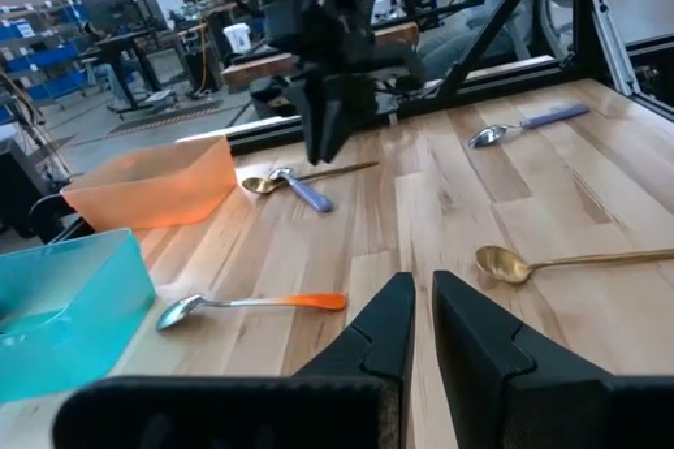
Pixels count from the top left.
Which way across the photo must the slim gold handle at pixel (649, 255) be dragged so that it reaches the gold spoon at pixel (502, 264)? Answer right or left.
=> left
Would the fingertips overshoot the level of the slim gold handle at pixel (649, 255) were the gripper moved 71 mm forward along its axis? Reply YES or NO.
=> NO
